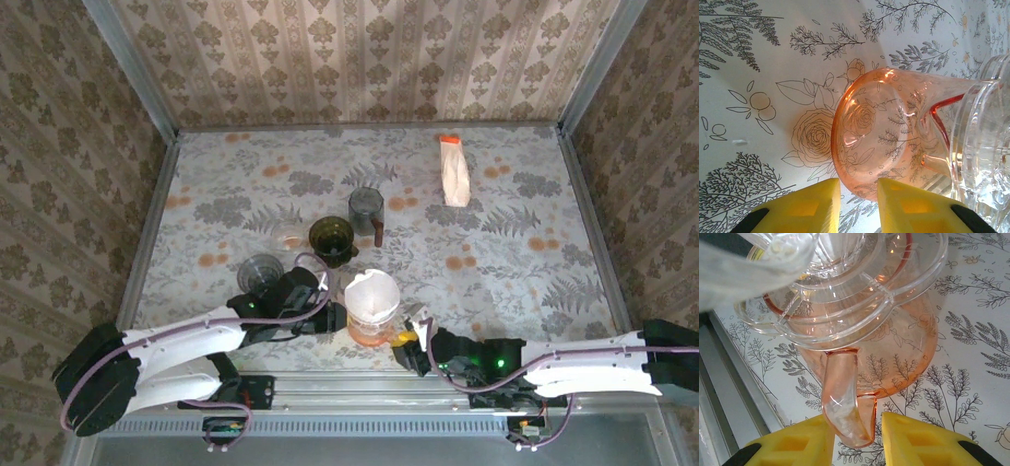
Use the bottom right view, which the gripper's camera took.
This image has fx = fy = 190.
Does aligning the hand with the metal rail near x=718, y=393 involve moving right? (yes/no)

No

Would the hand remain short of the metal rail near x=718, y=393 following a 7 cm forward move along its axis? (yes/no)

Yes

